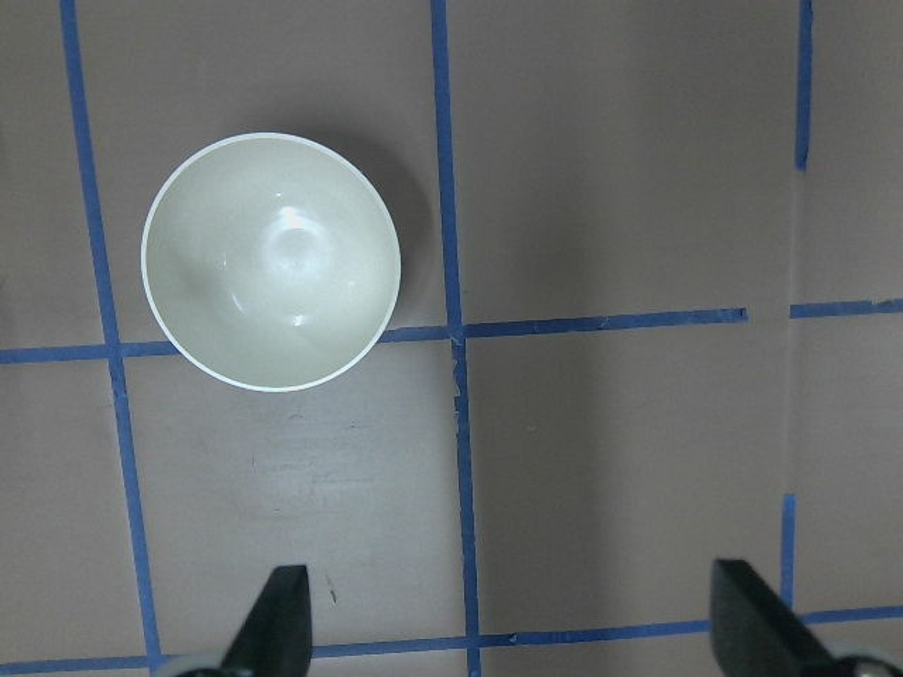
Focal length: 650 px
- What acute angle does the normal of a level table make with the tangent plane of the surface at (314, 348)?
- 25°.
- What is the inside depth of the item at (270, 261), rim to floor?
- 6.8 cm.
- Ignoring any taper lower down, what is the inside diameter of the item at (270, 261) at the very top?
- 14.3 cm.
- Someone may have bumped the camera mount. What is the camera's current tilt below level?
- 81°.
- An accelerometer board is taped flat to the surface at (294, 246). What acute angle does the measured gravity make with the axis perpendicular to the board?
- 7°.
